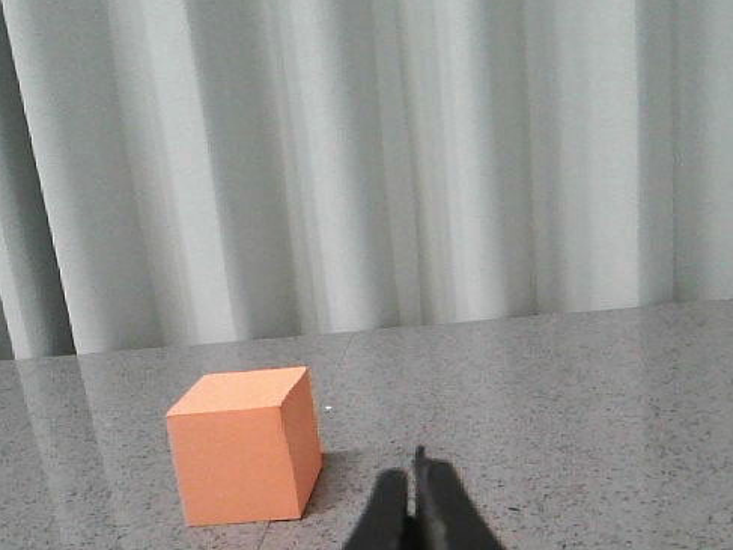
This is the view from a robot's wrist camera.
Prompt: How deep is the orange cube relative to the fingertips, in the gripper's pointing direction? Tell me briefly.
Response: 9.1 in ahead.

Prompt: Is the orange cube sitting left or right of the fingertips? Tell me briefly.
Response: Confirmed: left.

